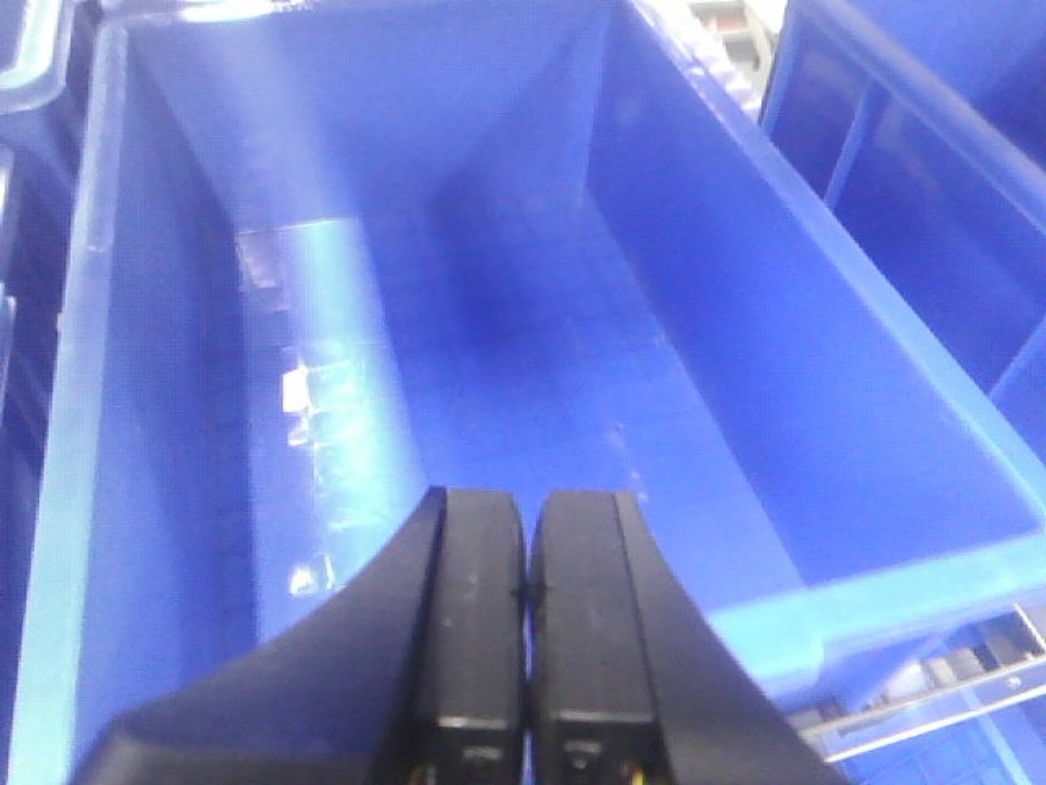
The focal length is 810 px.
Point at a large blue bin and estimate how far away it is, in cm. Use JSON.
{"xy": [401, 246], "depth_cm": 62.2}
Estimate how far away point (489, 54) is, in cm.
57.3
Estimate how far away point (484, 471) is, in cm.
48.5
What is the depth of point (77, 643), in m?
0.246
